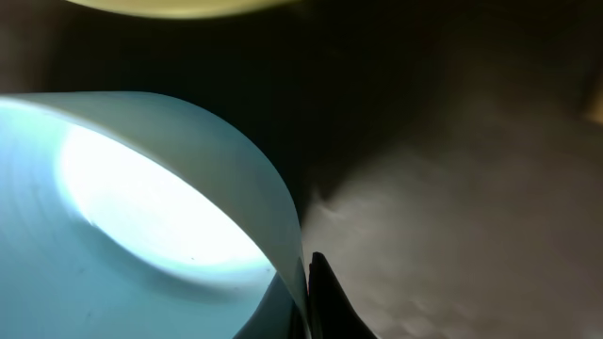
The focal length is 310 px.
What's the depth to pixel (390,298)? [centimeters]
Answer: approx. 12.8 cm
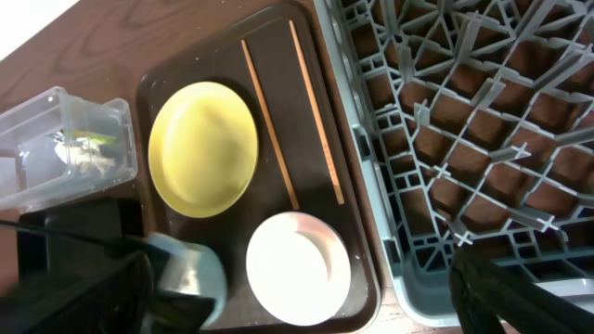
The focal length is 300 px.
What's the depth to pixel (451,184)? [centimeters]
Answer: approx. 30.1 cm
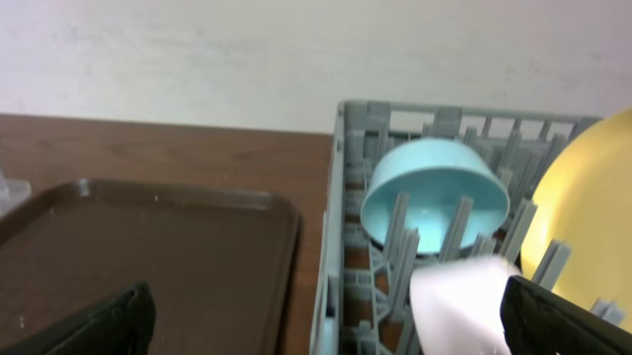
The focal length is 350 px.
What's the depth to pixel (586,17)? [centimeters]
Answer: approx. 50.0 cm
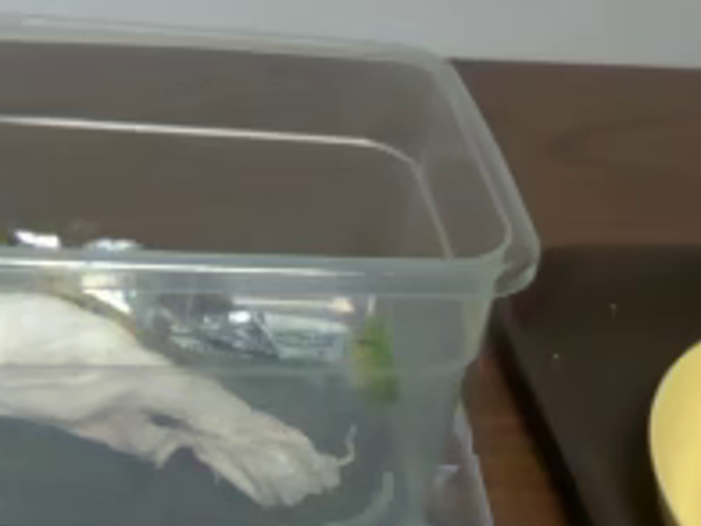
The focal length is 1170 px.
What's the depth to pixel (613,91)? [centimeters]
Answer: approx. 62.5 cm
